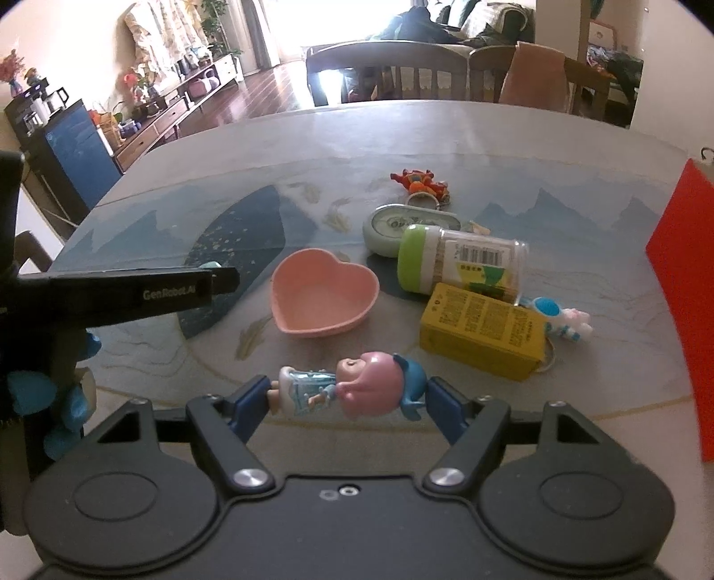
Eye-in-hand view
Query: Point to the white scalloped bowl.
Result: This photo doesn't show any white scalloped bowl.
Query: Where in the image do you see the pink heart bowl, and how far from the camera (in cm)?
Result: (324, 294), 21 cm
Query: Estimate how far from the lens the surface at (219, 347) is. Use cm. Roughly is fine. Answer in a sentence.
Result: The scene depth at the surface at (219, 347) is 22 cm.
